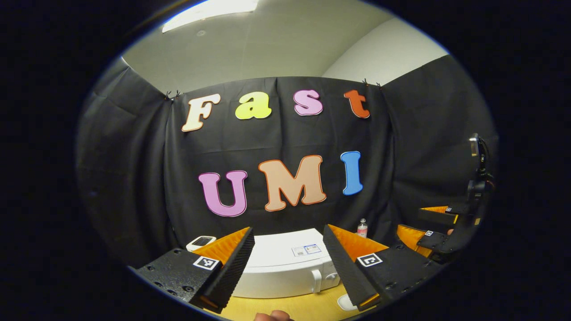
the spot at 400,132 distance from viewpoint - 30.8 inches
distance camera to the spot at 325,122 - 33.9 inches
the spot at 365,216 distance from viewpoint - 28.7 inches
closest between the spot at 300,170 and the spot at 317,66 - the spot at 300,170
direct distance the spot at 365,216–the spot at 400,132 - 28.6 inches
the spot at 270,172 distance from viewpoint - 29.2 inches
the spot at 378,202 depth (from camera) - 29.8 inches
